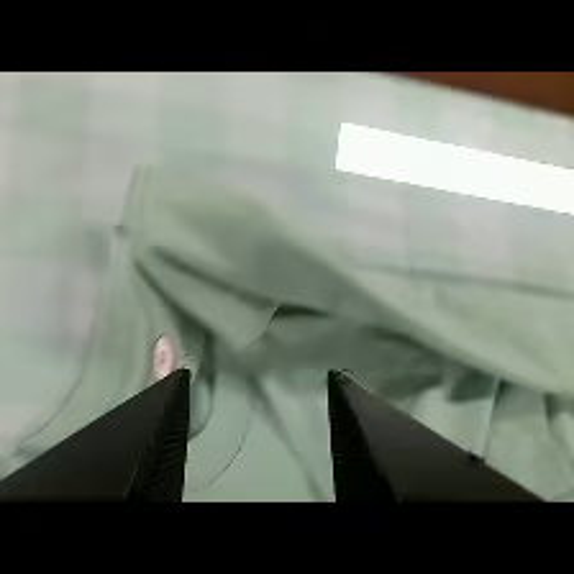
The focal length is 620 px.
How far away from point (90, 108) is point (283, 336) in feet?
0.552

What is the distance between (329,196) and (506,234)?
0.412 feet

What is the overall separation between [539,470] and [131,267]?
0.854ft

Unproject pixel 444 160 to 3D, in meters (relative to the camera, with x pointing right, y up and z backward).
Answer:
(0.119, 0.092, -0.412)

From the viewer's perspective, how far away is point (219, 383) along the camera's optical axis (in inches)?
12.56

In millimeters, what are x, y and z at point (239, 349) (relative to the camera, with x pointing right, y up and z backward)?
(-15, -28, -325)

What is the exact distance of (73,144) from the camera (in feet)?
1.106

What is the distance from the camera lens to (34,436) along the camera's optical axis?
0.946ft

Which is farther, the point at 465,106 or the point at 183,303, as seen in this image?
the point at 465,106

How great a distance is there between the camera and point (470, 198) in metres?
0.408

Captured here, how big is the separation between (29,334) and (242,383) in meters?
0.108

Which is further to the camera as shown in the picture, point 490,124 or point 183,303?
point 490,124

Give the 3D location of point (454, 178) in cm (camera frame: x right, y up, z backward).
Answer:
(12.5, 7.9, -41.0)

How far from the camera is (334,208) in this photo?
372mm

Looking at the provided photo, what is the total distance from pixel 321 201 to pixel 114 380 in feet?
0.530

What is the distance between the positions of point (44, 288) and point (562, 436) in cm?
30.8

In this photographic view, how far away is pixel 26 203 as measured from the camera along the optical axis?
32.0cm

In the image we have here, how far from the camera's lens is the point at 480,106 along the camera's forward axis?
1.442 feet

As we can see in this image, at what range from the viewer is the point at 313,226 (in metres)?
0.365

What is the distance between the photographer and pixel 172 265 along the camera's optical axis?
330 mm
